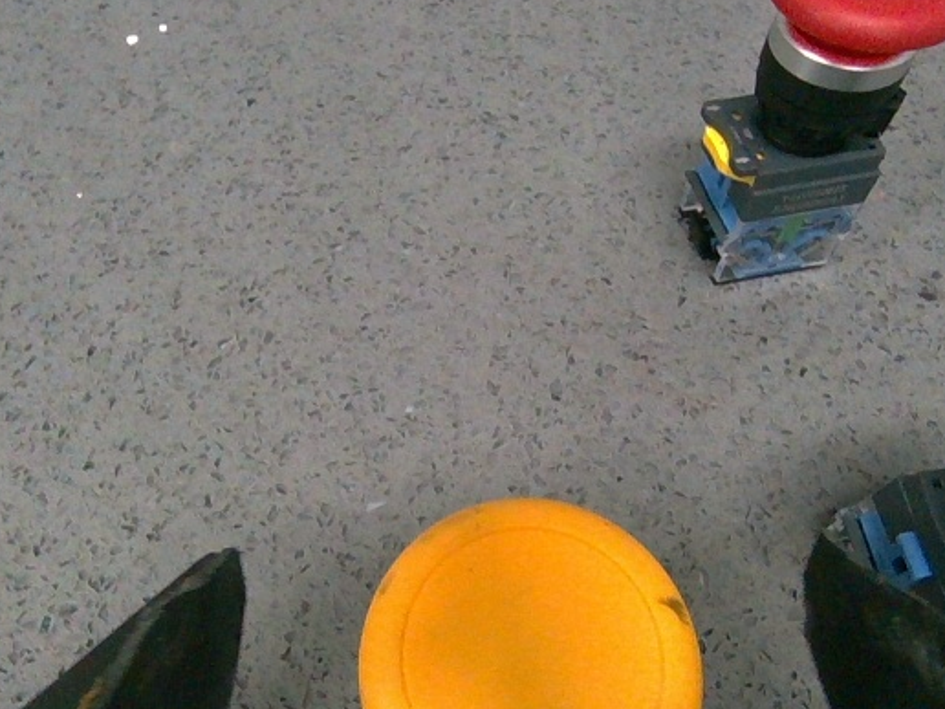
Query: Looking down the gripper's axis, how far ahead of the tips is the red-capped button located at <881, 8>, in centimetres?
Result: 7.6
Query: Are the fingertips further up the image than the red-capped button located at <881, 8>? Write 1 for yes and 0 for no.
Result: 0
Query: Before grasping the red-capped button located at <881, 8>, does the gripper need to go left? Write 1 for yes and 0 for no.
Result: 0
